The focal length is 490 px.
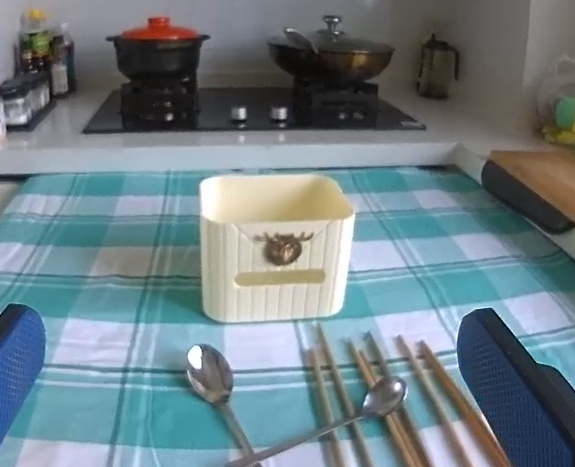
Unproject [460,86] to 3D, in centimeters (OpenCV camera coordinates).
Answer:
(51.3, -41.4, 133.5)

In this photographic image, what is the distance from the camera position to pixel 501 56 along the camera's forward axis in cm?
112.6

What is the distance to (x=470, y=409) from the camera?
1.395ft

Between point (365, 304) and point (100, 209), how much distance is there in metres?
0.457

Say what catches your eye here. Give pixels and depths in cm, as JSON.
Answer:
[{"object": "teal checked tablecloth", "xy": [110, 281], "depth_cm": 59.2}, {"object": "gas hob", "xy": [253, 110], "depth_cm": 112.6}, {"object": "cream utensil box", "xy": [276, 246], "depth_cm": 49.9}, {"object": "red-lidded pot", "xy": [159, 45], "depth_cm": 100.9}, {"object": "wok", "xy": [330, 53], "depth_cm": 103.0}]

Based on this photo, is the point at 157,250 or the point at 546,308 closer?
the point at 546,308

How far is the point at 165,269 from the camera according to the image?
0.628 meters

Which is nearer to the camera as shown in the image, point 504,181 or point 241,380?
point 241,380

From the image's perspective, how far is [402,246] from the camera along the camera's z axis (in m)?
0.713

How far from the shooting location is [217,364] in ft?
1.478

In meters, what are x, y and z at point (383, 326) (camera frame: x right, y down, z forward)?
(0.110, 0.106, 0.549)

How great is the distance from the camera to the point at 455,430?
0.409 metres

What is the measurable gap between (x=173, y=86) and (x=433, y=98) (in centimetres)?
77.8

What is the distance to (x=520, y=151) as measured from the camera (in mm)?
895

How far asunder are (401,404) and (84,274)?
415 mm

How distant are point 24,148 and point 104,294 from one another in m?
0.463

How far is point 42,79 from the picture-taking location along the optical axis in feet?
3.459

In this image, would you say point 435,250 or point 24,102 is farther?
point 24,102
